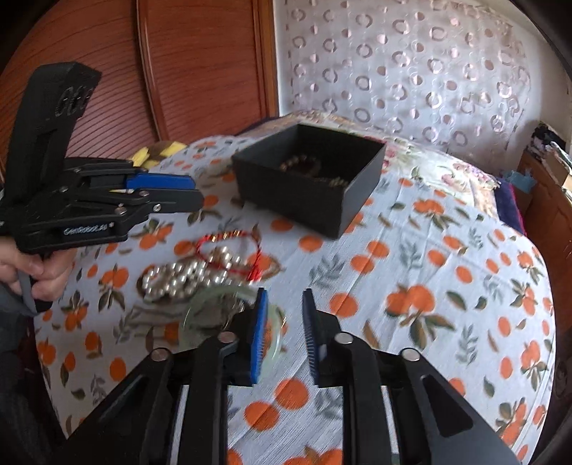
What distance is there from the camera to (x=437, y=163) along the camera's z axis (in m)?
0.871

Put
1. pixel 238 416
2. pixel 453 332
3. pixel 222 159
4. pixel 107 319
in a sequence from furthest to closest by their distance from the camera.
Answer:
pixel 222 159 > pixel 107 319 > pixel 453 332 > pixel 238 416

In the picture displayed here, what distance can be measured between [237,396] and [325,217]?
0.154m

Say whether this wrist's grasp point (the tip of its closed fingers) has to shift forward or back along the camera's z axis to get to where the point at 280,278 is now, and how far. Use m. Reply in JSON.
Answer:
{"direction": "forward", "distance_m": 0.046}

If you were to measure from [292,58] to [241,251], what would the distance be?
2.303 meters

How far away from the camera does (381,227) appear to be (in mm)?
207

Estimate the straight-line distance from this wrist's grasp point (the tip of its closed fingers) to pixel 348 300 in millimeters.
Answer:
54

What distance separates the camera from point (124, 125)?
60.5cm

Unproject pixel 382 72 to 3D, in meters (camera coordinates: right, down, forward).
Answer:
(0.829, -1.436, 1.328)

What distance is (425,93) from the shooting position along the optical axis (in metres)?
1.240

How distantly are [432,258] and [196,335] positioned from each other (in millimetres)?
213

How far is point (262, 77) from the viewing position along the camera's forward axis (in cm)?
105.8

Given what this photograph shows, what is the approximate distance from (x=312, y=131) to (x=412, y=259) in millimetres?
203

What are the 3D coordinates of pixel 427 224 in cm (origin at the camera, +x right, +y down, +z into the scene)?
(15.7, -1.9, 20.6)

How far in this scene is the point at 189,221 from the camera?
0.233 m

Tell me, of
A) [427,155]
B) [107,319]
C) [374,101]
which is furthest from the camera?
[374,101]

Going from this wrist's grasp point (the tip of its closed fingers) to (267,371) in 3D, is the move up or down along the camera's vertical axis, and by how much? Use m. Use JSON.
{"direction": "down", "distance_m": 0.048}

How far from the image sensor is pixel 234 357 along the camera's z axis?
0.229 ft

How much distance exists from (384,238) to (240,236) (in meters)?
0.140

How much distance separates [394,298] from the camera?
0.153m

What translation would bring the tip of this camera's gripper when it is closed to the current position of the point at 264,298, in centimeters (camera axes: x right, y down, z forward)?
(-1.1, -0.9, -2.4)

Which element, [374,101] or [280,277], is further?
[374,101]

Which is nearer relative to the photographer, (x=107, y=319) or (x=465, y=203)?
(x=107, y=319)

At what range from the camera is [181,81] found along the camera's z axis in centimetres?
68.8

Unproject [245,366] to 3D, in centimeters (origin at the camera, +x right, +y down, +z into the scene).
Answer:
(-1.4, 4.3, 6.7)

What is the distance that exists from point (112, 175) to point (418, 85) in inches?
81.62

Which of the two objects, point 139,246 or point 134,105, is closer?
point 139,246
